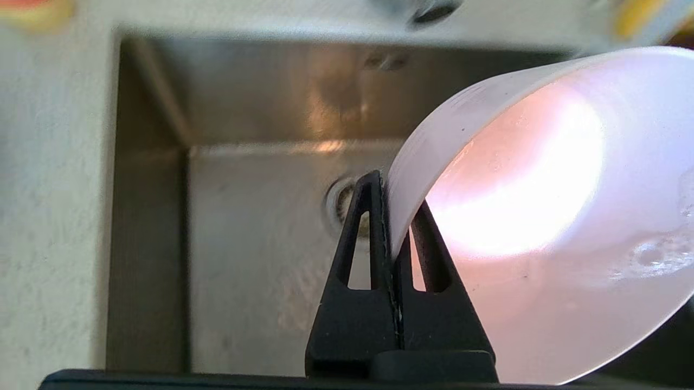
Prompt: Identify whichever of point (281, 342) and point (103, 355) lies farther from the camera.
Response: point (281, 342)

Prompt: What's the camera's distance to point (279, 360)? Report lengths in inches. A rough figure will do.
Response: 17

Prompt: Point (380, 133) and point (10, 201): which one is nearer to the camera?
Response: point (10, 201)

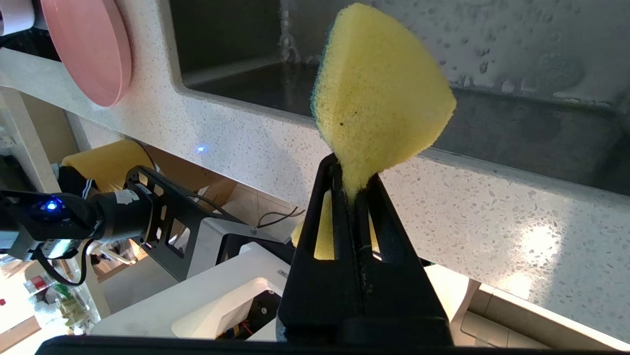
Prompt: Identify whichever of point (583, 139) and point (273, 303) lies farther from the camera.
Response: point (273, 303)

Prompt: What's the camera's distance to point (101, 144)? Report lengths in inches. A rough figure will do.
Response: 107

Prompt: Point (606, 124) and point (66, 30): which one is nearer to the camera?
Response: point (606, 124)

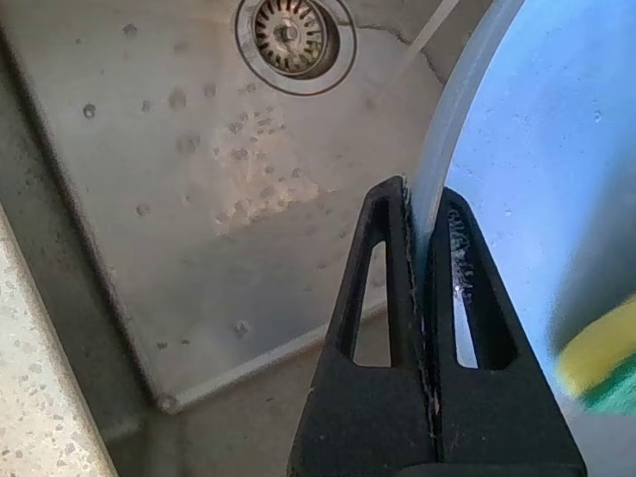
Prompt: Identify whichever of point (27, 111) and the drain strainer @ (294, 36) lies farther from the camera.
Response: drain strainer @ (294, 36)

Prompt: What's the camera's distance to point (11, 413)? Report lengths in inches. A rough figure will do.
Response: 10

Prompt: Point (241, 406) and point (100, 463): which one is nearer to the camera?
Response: point (100, 463)

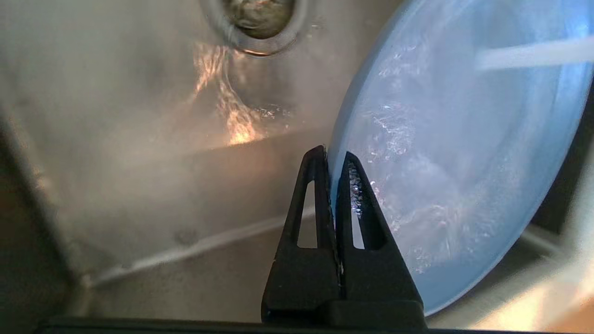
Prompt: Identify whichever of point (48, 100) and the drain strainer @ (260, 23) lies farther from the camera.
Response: drain strainer @ (260, 23)

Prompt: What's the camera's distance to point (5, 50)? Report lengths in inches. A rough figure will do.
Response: 9

